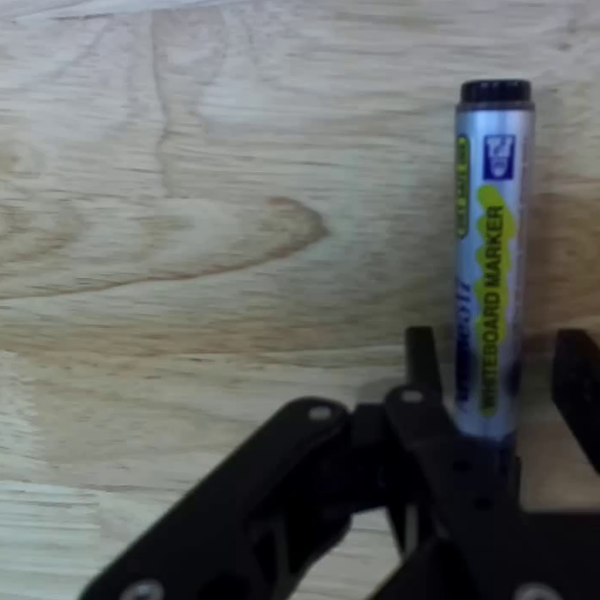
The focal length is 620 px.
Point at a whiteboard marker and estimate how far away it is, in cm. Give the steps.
Location: (491, 252)
Edges: (490, 439), (494, 80)
Size in pixels = √((494 − 490)² + (439 − 80)²) = 359 px
Physical size ≈ 8.9 cm
Distance = focal length × physical size / size in pixels = 620 × 8.9 / 359 = 15.4 cm
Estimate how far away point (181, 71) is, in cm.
17.5
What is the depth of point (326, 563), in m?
0.208
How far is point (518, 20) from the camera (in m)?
0.154
